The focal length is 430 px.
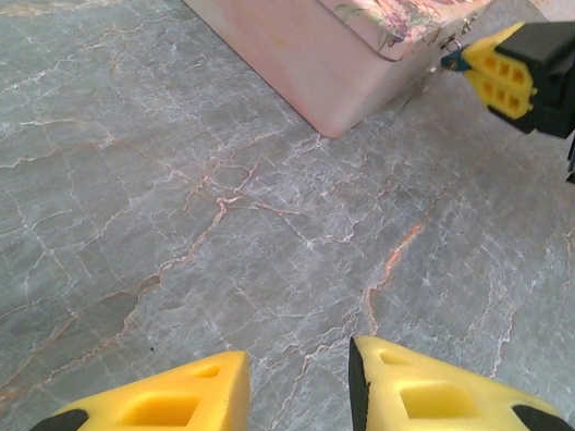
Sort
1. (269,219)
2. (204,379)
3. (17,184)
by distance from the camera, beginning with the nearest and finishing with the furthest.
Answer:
(204,379) → (17,184) → (269,219)

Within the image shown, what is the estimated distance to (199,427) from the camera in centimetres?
6.2

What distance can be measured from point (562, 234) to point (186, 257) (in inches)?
12.17

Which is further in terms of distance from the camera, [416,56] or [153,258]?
[416,56]

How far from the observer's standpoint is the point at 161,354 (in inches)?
7.08

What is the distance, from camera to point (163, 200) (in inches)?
8.53

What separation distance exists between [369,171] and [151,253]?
0.517 feet

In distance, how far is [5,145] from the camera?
198 millimetres

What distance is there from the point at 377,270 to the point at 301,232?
50 millimetres

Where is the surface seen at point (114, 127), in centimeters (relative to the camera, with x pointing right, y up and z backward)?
(-9.2, 4.7, -22.7)

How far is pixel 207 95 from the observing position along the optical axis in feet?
0.876

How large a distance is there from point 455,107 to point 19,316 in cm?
36.6

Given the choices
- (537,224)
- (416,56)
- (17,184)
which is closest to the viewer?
(17,184)

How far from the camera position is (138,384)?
0.075 m

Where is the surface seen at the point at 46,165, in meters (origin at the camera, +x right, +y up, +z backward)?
(-0.113, 0.023, -0.201)

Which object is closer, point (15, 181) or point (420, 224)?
point (15, 181)

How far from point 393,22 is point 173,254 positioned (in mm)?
169

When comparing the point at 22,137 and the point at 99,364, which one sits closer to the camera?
the point at 99,364

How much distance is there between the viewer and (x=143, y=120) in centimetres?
23.7

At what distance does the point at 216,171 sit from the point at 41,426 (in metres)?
0.184

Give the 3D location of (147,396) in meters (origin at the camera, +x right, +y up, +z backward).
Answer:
(-0.023, -0.030, -0.073)

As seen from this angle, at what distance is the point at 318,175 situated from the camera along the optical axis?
270 millimetres

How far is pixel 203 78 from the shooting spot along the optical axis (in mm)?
273
